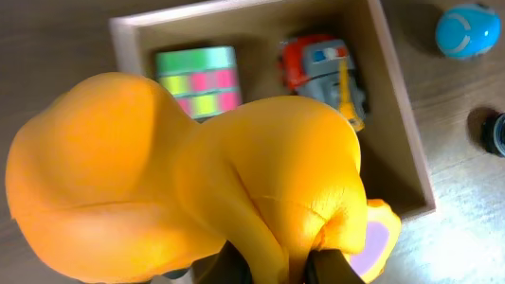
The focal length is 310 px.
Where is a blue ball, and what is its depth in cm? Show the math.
Pixel: (468, 28)
Endpoints: (468, 4), (468, 57)
Apparent span = 57 - 4 = 53 px
Real span: about 5.3 cm
Depth = focal length * real span / apparent span = 310 * 5.3 / 53 = 31.0 cm
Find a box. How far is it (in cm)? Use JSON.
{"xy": [249, 22], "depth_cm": 25.7}
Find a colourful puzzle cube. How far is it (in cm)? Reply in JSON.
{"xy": [197, 75], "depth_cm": 24.6}
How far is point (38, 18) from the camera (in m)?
0.286
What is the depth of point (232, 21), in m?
0.245
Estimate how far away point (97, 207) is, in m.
0.082
